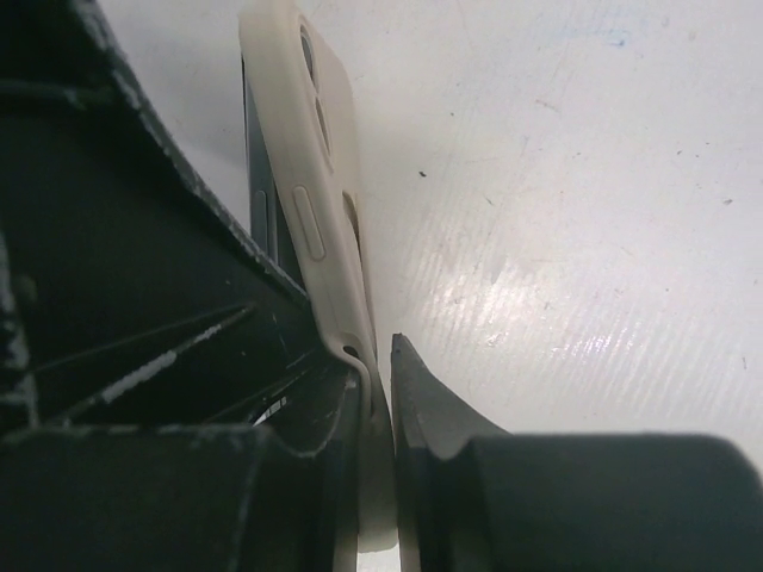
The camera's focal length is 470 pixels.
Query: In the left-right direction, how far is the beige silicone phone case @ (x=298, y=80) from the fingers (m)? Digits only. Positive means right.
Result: -0.020
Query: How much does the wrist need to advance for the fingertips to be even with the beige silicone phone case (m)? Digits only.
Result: 0.035
